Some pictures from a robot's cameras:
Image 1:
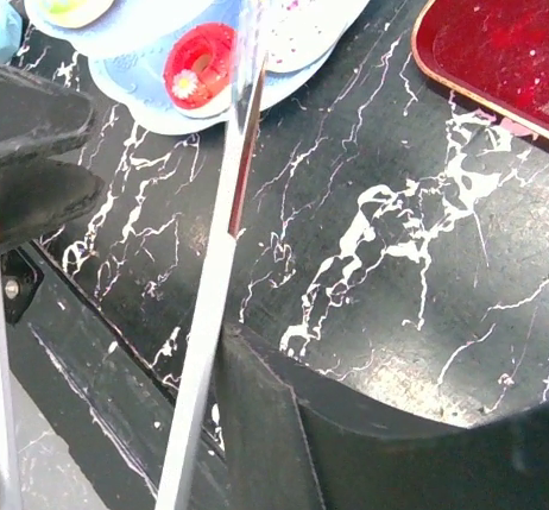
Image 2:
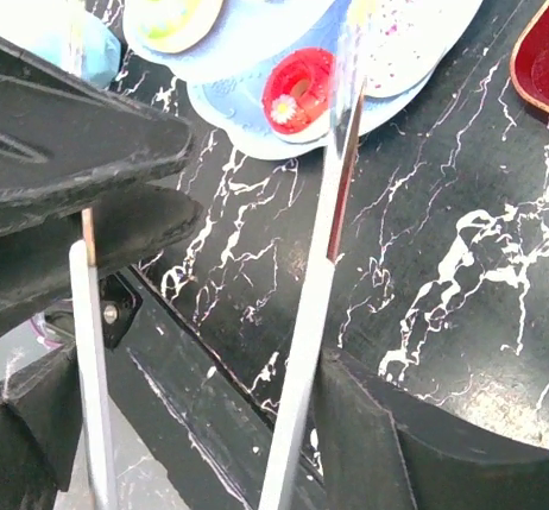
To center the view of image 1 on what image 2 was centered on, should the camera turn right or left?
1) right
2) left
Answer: 2) left
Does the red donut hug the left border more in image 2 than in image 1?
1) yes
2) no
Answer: 2) no
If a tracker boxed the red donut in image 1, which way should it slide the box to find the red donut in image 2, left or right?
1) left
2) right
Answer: 2) right
